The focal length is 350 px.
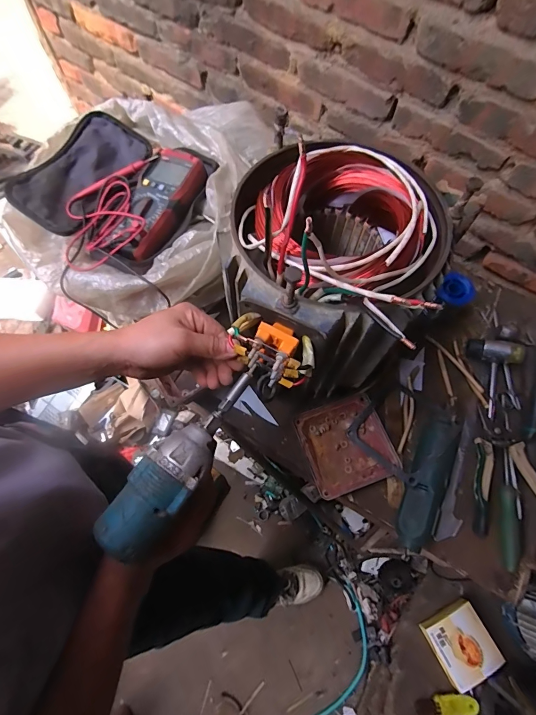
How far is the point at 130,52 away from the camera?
3.295ft

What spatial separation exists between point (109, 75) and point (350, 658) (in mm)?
1986

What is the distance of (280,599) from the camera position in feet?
3.464

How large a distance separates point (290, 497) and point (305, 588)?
272 mm

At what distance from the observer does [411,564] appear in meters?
1.142

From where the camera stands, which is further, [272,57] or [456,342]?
[272,57]

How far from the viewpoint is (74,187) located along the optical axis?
0.552 m

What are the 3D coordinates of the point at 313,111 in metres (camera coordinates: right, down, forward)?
(0.104, -0.564, 0.811)

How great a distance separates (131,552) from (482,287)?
0.677 meters

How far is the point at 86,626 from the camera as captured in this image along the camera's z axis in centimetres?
33.0

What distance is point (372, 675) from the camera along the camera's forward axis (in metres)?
1.077

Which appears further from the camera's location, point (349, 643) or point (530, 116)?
point (349, 643)

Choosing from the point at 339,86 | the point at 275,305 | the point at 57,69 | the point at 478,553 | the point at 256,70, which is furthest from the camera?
the point at 57,69

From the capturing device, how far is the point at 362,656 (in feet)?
3.613

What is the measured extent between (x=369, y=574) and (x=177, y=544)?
41.89 inches

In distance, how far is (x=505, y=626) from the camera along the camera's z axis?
1055 mm

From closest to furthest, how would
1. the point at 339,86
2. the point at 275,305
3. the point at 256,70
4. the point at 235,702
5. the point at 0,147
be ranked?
the point at 275,305 → the point at 339,86 → the point at 256,70 → the point at 235,702 → the point at 0,147

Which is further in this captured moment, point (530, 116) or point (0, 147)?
point (0, 147)

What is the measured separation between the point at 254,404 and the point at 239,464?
2.719ft

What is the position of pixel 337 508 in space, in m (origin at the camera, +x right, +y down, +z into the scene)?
(0.239, 0.519, 1.218)

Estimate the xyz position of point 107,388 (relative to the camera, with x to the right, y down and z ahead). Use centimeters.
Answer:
(-61.4, 11.8, 135.7)

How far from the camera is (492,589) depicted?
0.454 meters

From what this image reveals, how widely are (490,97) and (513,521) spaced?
0.667 m
